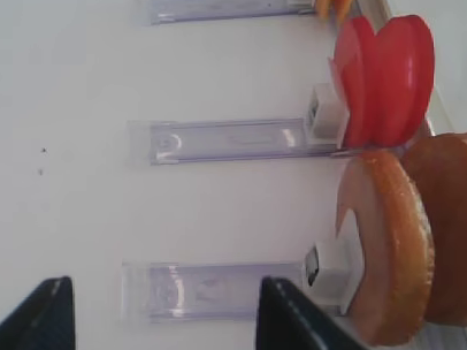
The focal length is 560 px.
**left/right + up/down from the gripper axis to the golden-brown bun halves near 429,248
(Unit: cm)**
Right 11.2 cm / down 4.7 cm

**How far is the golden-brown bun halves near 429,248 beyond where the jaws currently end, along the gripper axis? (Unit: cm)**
Roughly 10.5 cm

